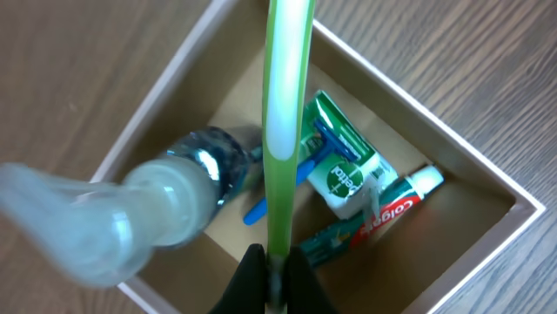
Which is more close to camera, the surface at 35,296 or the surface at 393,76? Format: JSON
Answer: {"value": "surface at 393,76"}
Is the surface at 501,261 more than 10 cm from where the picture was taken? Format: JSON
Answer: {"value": true}
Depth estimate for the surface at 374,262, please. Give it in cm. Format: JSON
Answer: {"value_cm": 22.3}
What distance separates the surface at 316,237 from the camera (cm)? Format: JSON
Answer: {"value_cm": 23.6}
